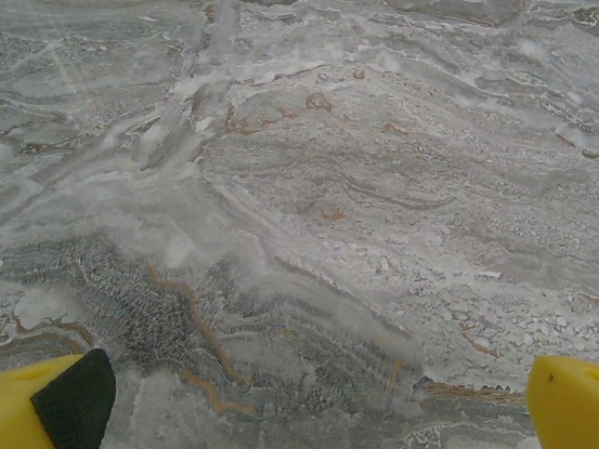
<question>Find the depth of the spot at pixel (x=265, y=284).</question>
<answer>0.166 m.</answer>
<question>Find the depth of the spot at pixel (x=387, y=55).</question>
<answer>0.252 m.</answer>
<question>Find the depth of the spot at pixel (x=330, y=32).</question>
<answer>0.266 m.</answer>
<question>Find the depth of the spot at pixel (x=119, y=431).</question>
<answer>0.136 m.</answer>
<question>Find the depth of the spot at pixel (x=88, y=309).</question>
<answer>0.160 m.</answer>
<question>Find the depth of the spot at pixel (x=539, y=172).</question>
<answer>0.196 m.</answer>
